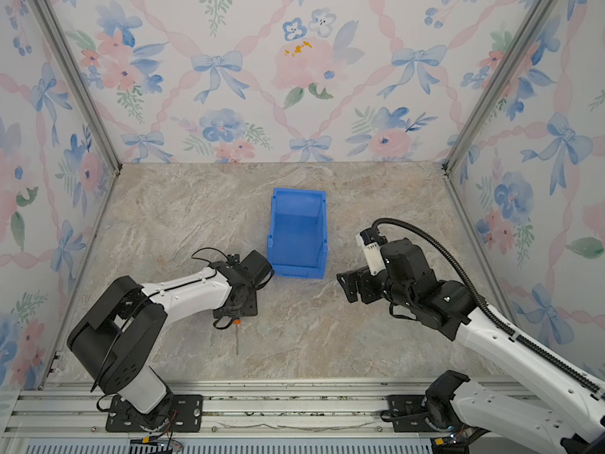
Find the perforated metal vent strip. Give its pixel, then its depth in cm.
(104, 452), 71.5 cm
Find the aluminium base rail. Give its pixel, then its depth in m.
(230, 409), 0.775 m
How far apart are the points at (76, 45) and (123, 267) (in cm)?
60.9
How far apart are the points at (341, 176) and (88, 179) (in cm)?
82.4
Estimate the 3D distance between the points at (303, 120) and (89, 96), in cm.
64.9
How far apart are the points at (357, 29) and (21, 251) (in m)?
0.965
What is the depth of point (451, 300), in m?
0.551
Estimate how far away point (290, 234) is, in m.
1.069
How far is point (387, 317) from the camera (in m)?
0.893
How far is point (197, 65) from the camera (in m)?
0.977
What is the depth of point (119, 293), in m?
0.479
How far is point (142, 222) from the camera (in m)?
1.081
